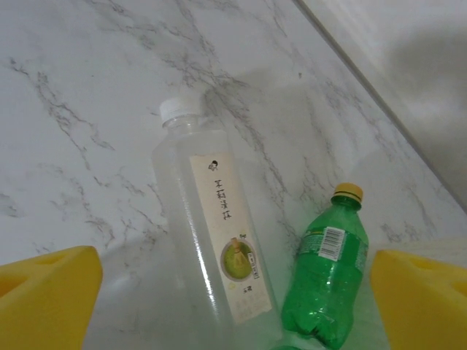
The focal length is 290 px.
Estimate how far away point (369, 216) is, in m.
0.38
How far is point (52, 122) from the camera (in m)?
0.22
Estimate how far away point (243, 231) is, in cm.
21.2
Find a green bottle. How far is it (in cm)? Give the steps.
Position in the image: (326, 285)
Opposite edges: (295, 262), (362, 277)
Span in the image = √((362 − 295)² + (277 − 262)²) = 69 px
True span ≈ 6.2 cm
Depth = focal length × true span / span in the image = 290 × 6.2 / 69 = 26.1 cm
